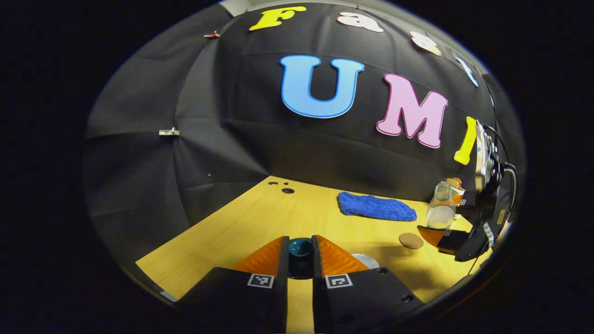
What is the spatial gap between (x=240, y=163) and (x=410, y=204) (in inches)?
35.50

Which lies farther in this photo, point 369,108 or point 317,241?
point 369,108

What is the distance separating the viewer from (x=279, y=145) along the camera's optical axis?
642mm

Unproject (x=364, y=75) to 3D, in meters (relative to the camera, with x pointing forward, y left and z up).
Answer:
(0.428, -0.269, 0.426)

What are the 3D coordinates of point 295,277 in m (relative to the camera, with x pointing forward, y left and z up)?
(0.094, 0.002, -0.107)

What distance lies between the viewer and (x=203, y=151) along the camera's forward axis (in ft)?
1.941

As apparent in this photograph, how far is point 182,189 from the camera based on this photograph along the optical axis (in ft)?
1.733

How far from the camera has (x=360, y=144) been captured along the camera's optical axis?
559mm

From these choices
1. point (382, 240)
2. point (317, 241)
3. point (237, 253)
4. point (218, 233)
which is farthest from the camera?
point (382, 240)

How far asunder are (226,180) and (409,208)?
35.39 inches

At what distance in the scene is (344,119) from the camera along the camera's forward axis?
0.530 metres

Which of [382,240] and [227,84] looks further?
[227,84]

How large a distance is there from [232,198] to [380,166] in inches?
30.25

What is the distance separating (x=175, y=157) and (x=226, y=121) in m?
0.315

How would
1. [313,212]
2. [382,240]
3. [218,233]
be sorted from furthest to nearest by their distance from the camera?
[313,212], [382,240], [218,233]

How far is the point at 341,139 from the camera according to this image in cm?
56.9

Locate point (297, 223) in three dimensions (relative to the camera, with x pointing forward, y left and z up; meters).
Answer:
(0.401, 0.000, -0.182)

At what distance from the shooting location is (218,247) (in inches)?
9.75

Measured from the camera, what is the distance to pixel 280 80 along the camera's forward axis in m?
0.498

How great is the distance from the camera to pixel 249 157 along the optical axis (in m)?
0.704

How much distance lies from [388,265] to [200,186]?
2.682ft

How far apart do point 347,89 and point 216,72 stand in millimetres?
619

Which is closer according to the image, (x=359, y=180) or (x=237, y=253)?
(x=237, y=253)
